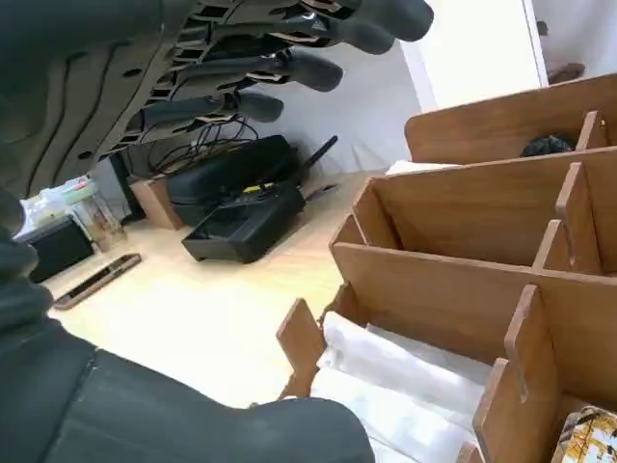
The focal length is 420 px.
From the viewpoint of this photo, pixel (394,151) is 66.4cm away.
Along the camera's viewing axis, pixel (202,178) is 73.3cm out.
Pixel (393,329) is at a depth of 20.3cm.
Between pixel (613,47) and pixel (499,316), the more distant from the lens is pixel (613,47).
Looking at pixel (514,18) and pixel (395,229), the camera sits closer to pixel (395,229).
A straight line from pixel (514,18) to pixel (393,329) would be 37.0cm long.
